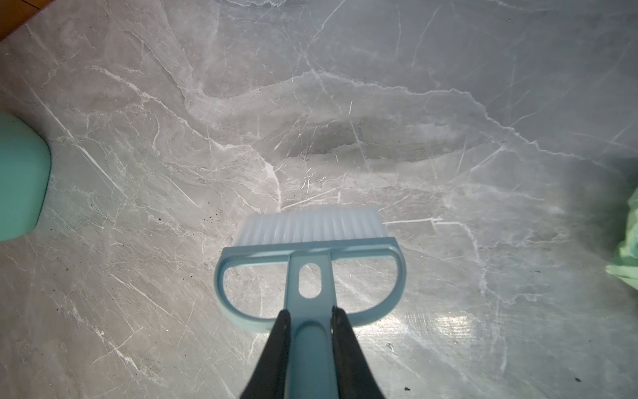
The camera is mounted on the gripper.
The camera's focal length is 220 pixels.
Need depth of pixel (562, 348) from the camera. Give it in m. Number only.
0.174
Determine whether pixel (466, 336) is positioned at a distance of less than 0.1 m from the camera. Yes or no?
No.
